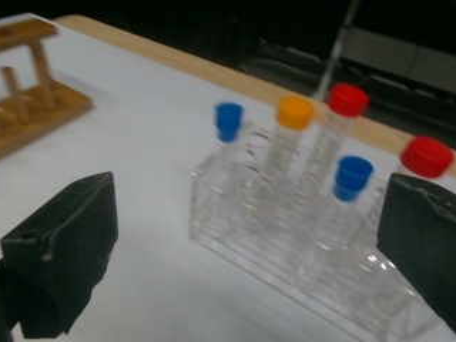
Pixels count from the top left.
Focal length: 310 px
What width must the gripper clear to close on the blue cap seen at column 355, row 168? The blue cap seen at column 355, row 168 has a width of 15 mm.
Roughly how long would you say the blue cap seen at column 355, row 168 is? The length of the blue cap seen at column 355, row 168 is about 24 mm.
